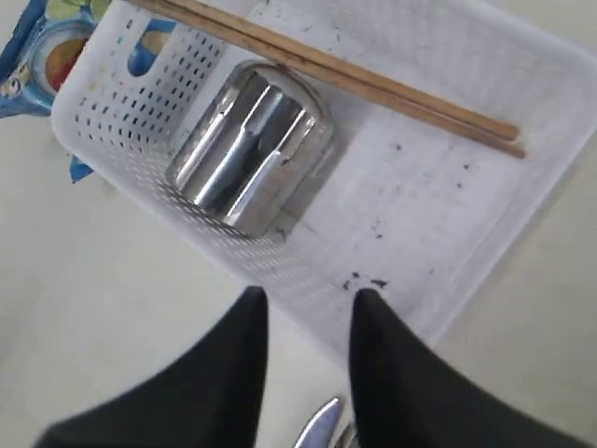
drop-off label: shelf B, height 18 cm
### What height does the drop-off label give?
18 cm

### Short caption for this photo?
Metal cup and chopsticks in a white basket

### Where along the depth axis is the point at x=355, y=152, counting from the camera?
27.3 cm or so.

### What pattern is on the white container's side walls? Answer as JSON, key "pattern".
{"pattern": "rows of small holes"}

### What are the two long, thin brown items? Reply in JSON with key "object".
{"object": "chopsticks"}

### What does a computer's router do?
Directs data between networks

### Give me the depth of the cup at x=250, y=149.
It's 23.0 cm away.

